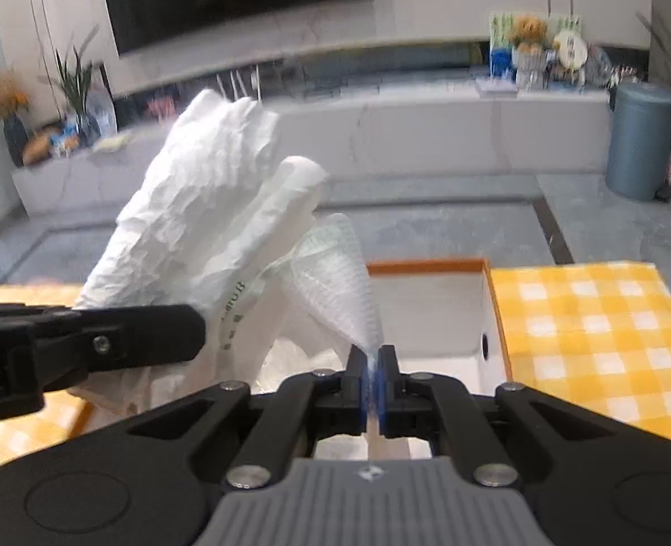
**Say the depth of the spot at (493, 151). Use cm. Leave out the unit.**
145.4

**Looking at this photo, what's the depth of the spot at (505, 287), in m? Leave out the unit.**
0.447

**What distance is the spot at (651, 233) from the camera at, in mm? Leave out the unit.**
1057

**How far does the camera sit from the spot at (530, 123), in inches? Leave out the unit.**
53.2

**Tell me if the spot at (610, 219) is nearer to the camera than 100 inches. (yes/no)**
yes

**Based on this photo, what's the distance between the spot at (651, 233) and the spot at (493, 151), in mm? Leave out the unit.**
661

